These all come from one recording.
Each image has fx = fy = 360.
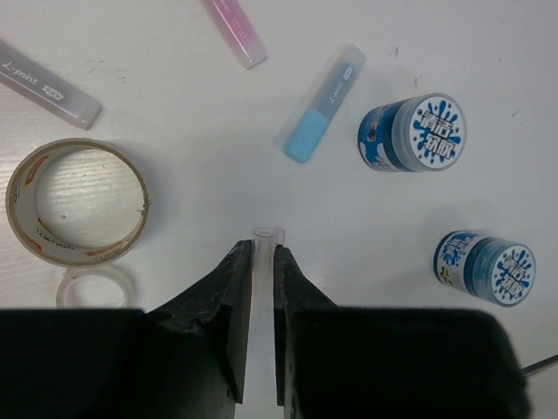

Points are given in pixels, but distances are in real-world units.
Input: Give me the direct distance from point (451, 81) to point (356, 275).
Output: 22.8 cm.
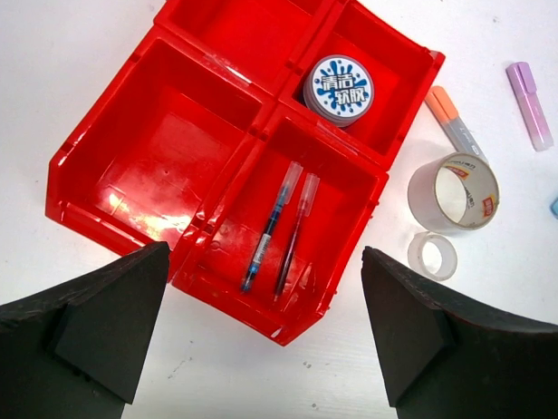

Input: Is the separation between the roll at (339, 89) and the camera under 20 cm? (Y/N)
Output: N.
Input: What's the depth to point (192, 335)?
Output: 33.8 cm.
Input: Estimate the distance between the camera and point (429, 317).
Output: 8.1 cm.
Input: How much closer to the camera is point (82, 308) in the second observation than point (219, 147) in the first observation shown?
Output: 21.3 cm.
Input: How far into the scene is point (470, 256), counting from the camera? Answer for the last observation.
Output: 41.7 cm.
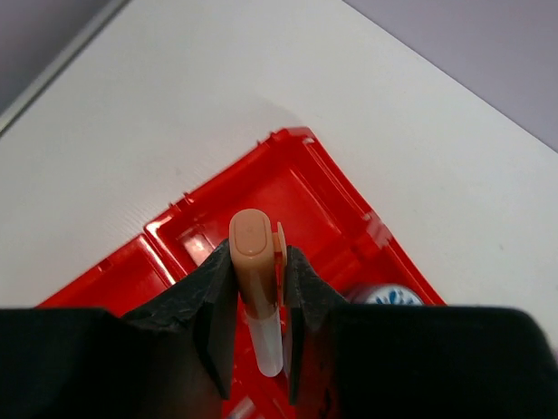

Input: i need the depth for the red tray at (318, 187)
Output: 35.7 cm.
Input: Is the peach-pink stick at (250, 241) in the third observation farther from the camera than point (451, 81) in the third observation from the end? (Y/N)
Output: N.
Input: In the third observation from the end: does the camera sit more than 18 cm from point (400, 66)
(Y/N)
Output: Y.
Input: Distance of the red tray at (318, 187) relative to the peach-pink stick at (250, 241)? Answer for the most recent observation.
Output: 23.9 cm.
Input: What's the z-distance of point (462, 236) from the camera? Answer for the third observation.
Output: 38.9 cm.
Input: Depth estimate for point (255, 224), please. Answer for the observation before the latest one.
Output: 36.2 cm.
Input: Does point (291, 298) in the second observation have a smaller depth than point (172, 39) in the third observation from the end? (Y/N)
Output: N.
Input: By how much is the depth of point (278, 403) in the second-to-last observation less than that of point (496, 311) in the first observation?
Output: 8.9 cm.
